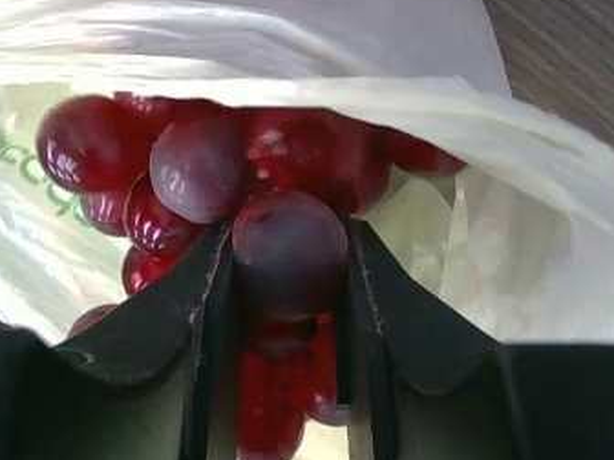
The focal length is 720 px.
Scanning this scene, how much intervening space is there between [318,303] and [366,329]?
1.12 inches

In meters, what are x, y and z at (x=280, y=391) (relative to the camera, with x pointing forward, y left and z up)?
(0.138, 0.005, -0.030)

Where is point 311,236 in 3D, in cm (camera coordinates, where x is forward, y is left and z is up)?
(11.5, -0.1, -0.1)

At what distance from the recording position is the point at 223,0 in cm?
14.0

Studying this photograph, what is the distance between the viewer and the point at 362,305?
10.0 centimetres

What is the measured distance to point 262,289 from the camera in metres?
0.12

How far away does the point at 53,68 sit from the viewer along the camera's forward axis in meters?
0.14

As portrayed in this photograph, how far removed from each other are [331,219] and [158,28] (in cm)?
5.4

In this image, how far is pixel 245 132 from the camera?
0.14 metres

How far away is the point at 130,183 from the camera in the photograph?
0.15m

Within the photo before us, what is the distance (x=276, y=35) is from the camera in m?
0.14

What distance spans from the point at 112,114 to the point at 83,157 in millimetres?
11

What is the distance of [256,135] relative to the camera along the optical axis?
0.14 m

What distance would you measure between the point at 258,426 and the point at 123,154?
0.203 ft

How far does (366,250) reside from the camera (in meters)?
0.12

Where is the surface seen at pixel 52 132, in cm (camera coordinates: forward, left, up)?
(15.1, 5.4, 2.1)
